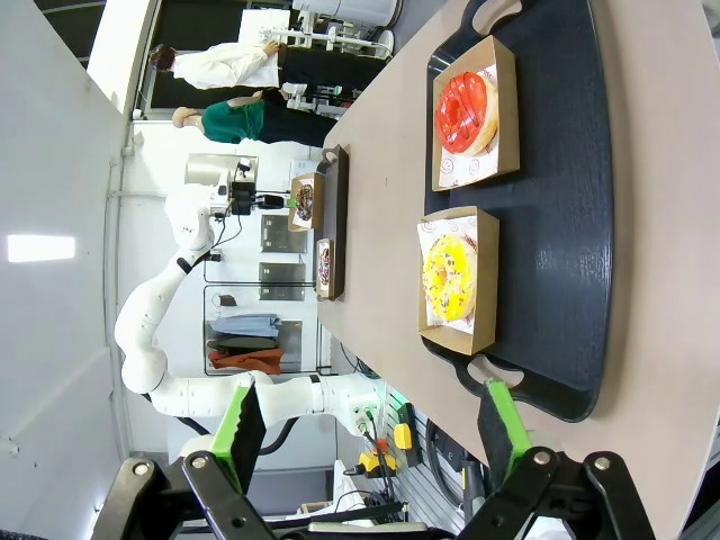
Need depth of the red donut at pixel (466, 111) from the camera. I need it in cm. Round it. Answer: 37 centimetres
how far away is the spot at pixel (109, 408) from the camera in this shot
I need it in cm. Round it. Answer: 338 centimetres
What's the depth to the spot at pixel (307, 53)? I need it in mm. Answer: 2282 millimetres
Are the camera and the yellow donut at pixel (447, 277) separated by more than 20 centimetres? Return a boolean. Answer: True
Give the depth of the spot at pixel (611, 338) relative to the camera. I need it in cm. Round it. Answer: 26 centimetres
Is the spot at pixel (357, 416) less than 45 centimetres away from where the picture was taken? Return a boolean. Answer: False
